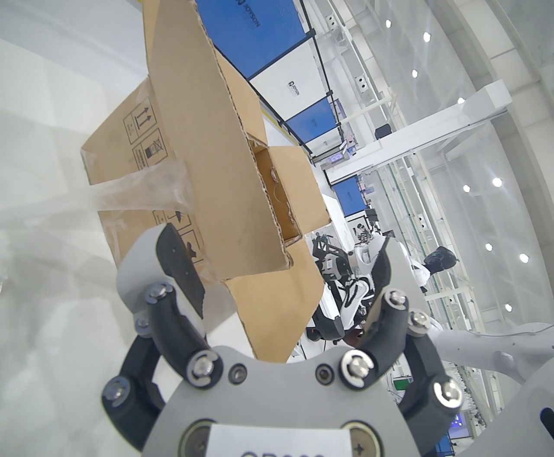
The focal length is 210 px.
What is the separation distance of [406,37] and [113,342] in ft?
25.202

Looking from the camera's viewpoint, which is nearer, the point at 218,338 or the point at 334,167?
the point at 218,338

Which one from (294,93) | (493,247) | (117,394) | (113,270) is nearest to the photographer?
(117,394)

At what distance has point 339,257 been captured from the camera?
592 mm

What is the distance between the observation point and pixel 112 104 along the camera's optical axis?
336mm

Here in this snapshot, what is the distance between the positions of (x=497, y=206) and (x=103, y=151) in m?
7.190

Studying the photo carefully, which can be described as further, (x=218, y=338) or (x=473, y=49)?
(x=473, y=49)

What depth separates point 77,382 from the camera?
19.2 cm

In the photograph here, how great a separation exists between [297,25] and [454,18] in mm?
4478

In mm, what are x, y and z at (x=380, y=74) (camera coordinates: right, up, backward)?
(2699, 4291, -5535)

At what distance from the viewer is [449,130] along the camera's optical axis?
436.3cm

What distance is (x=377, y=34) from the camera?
5296mm

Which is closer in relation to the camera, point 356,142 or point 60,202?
point 60,202

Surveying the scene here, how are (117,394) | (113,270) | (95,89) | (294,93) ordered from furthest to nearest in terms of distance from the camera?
(294,93) → (95,89) → (113,270) → (117,394)

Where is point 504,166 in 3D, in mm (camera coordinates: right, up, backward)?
(5006, 1404, -4268)

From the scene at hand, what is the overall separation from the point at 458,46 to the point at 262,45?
490.3cm

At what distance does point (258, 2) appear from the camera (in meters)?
1.867

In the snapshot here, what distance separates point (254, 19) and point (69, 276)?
286.3 centimetres

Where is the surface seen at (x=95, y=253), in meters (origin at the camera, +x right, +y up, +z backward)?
(-0.235, -0.032, -0.249)

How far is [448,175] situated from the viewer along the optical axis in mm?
5800

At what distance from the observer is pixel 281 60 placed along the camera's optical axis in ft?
8.689

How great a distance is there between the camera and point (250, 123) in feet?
1.331

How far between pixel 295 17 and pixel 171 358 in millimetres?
3153
